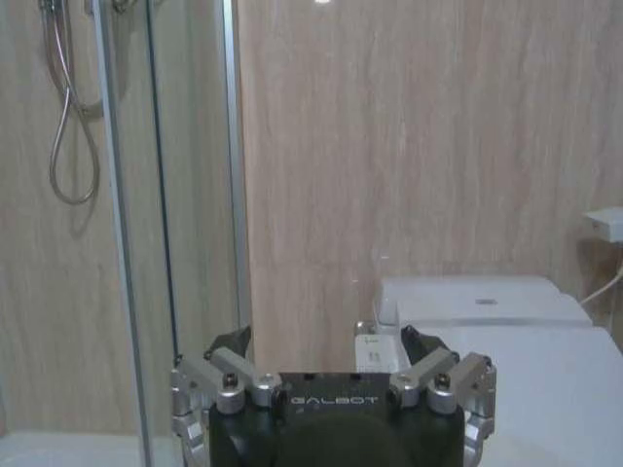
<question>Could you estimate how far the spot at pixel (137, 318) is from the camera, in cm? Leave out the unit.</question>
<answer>44.5</answer>
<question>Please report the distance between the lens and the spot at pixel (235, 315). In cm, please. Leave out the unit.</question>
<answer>91.4</answer>
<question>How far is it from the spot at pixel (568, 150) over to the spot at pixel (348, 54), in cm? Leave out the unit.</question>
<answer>61.6</answer>
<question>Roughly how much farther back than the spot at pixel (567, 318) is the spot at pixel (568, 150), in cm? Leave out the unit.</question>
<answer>22.2</answer>
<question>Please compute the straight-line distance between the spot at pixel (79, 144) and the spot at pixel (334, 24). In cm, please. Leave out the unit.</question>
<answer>79.1</answer>
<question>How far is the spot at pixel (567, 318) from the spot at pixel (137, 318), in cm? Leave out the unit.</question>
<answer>75.7</answer>
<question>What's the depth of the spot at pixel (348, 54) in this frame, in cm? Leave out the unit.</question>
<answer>87.0</answer>
